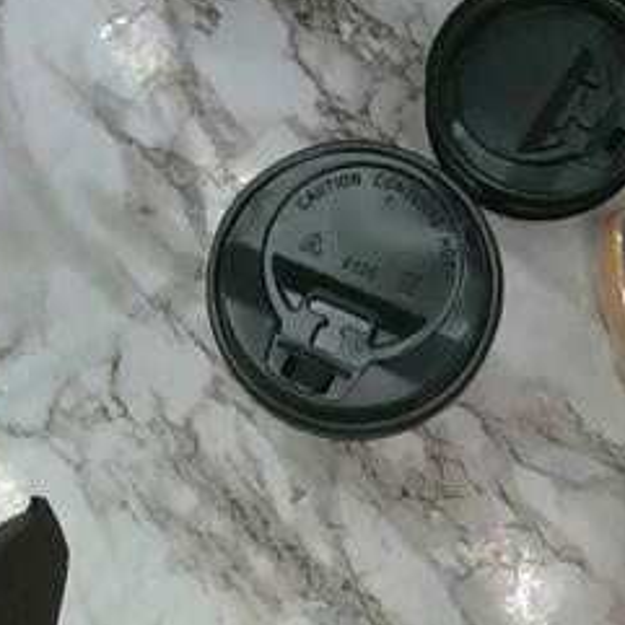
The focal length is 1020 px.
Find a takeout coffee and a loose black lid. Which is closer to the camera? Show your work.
Takeout coffee: at (348, 286), depth ~ 30.1 cm
Loose black lid: at (551, 89), depth ~ 39.1 cm
Compare the depths: 30.1 < 39.1
Answer: takeout coffee
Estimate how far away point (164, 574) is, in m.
0.41
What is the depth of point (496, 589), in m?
0.41
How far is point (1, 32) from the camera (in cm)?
42.6
